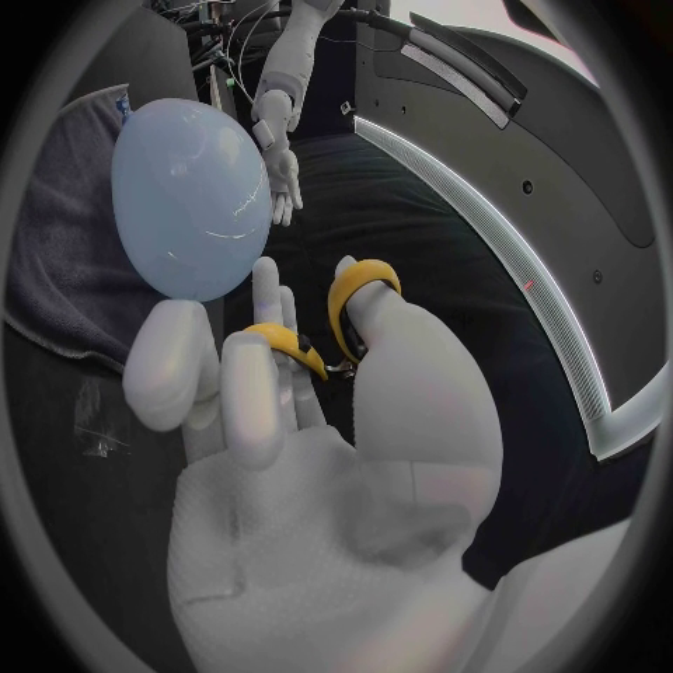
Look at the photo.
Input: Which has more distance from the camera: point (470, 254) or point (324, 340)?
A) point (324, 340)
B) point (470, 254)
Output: B
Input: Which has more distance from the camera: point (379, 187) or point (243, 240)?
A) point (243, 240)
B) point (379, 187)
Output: B
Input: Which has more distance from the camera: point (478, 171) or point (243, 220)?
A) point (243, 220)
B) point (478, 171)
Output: B
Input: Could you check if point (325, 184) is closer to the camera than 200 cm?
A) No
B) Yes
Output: B
